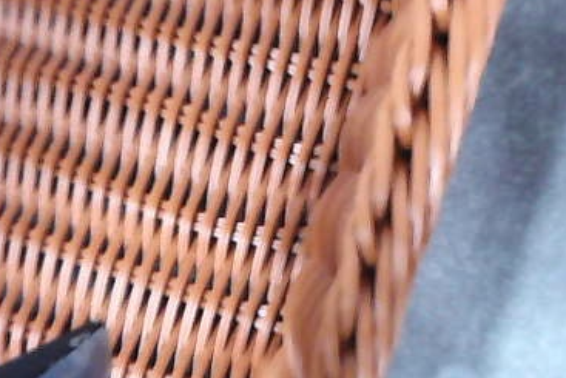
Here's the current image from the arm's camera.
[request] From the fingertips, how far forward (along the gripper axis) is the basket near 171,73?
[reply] Approximately 68 millimetres
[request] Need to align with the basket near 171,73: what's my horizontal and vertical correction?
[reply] Left by 50 millimetres / up by 39 millimetres
